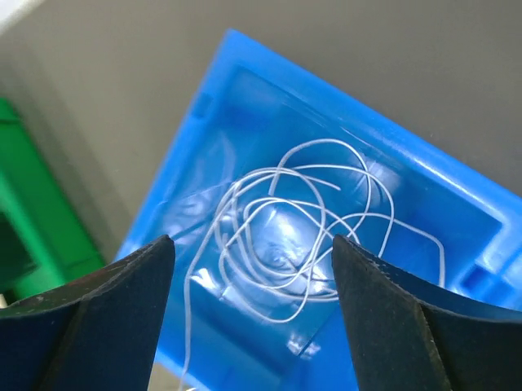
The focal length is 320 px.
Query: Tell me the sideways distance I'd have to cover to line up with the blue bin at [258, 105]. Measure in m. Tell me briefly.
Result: About 0.002 metres to the right, I think.
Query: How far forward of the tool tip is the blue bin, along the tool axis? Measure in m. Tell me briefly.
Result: 0.090 metres or so.
